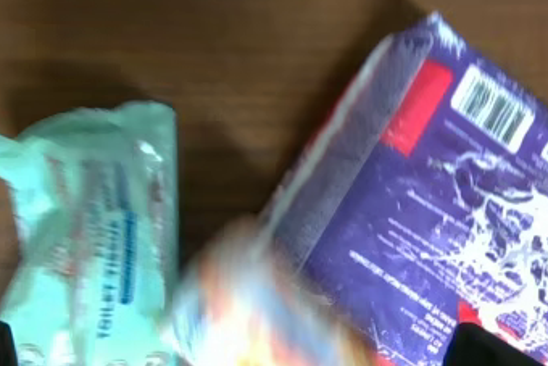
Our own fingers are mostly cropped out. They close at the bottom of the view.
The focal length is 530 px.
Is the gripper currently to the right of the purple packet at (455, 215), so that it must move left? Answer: No.
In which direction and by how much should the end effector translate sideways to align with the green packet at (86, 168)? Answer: Left by 4.6 cm.
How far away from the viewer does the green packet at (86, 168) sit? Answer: 17.2 cm.
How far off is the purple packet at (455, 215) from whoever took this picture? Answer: 18.2 cm.
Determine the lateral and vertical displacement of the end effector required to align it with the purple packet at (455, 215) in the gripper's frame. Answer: Right by 8.0 cm, down by 2.3 cm.
